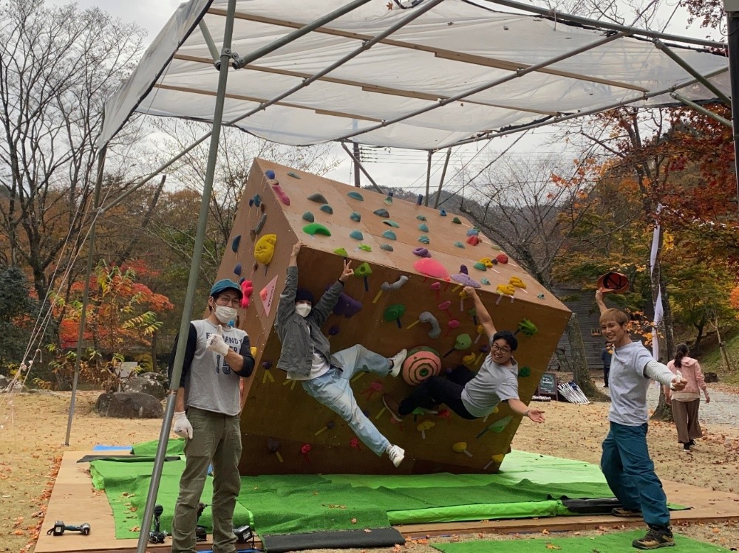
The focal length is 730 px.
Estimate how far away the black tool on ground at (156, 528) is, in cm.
452.0
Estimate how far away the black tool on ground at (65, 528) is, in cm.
458.2
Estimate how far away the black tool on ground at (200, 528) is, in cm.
464.5
